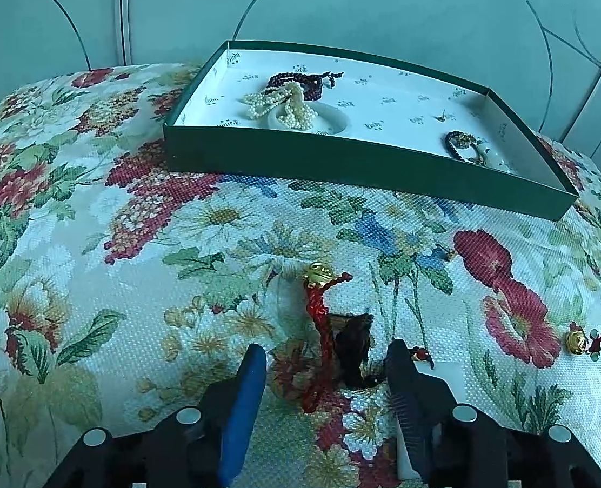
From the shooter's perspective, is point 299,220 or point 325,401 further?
point 299,220

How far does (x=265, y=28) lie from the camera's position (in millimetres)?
362

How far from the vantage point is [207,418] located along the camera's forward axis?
0.076m

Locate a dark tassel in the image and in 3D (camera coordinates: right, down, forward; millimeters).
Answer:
(355, 346), at (25, 46, 144)

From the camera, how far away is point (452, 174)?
208mm

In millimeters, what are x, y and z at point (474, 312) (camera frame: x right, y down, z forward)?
(97, 37, 165)

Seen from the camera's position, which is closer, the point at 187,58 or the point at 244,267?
the point at 244,267

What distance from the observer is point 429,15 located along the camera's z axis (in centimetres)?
33.0

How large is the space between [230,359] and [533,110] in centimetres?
56.0

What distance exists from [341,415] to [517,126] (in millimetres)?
354

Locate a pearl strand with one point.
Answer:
(276, 99)

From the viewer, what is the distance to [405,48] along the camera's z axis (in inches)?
14.60

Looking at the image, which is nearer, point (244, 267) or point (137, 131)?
point (244, 267)

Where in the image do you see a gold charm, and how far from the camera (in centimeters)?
(320, 275), 16.2 centimeters

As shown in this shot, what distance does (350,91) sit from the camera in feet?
1.078

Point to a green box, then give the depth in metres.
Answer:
(355, 167), 0.208 metres

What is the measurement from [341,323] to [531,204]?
19.8 cm

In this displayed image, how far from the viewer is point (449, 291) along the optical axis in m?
0.173

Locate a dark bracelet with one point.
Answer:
[466,145]

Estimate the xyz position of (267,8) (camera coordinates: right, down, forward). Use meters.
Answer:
(-0.047, -0.298, 0.340)

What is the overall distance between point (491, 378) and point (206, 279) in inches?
6.05

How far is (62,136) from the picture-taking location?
235 mm
